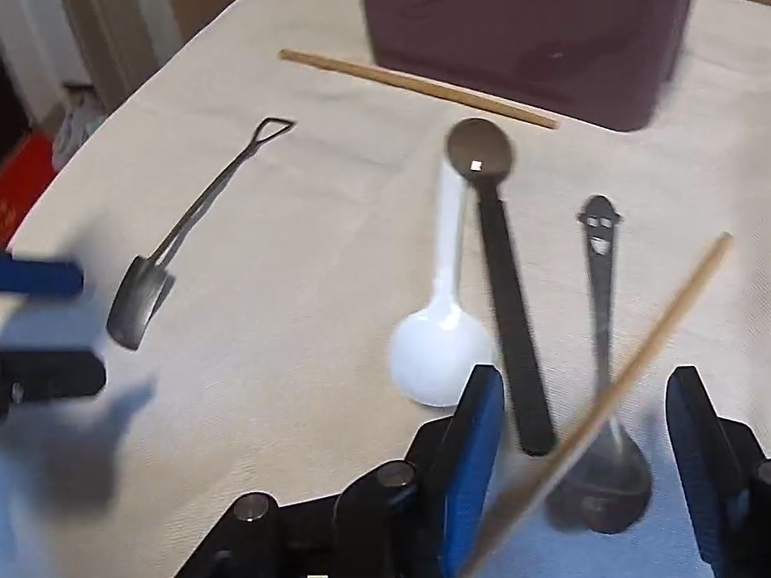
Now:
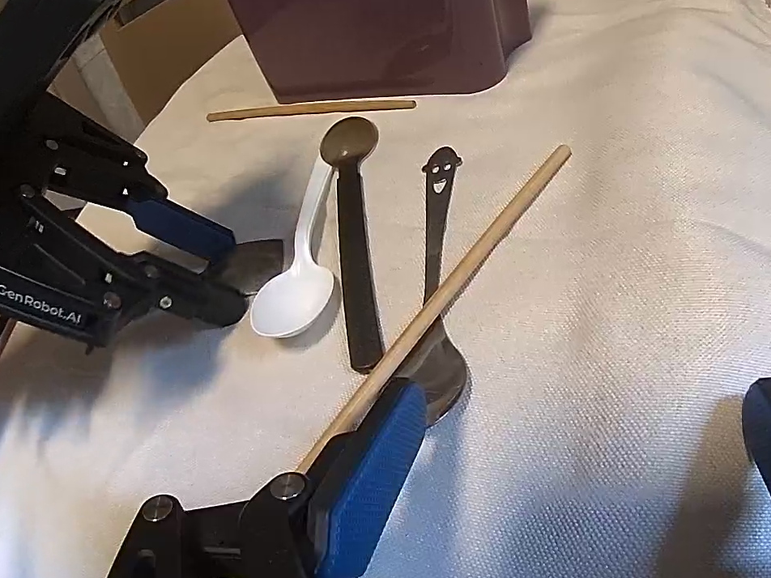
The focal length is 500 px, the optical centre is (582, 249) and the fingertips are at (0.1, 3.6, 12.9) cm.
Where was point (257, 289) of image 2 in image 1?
[389, 327]
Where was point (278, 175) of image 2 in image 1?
[389, 166]
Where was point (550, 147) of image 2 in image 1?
[713, 231]
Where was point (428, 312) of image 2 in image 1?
[606, 401]
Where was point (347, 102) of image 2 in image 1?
[470, 94]
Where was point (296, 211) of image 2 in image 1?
[425, 229]
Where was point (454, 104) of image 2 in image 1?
[600, 138]
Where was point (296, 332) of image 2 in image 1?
[446, 397]
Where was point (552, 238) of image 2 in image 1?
[720, 339]
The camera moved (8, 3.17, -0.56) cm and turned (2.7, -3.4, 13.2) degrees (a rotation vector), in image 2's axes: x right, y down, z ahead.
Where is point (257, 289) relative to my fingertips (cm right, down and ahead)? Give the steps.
Match in image 1: (389, 327)
Lens distortion: too large to triangulate
Depth ≈ 17.7 cm
Right of the camera ≈ -13.6 cm
Down from the camera ≈ 1.7 cm
Offset = (right, down, depth) − fingertips = (-13.6, 1.7, 17.7) − (0.1, 3.6, 12.9) = (-13.7, -1.9, 4.8) cm
Would closing now pinch that exact spot? no
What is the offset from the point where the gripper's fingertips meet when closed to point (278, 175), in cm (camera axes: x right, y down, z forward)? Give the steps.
Match in image 1: (389, 166)
Lens distortion: too large to triangulate
Depth ≈ 23.0 cm
Right of the camera ≈ -16.4 cm
Down from the camera ≈ -4.0 cm
Offset = (right, down, depth) − fingertips = (-16.4, -4.0, 23.0) − (0.1, 3.6, 12.9) = (-16.5, -7.6, 10.1) cm
Would closing now pinch that exact spot? no
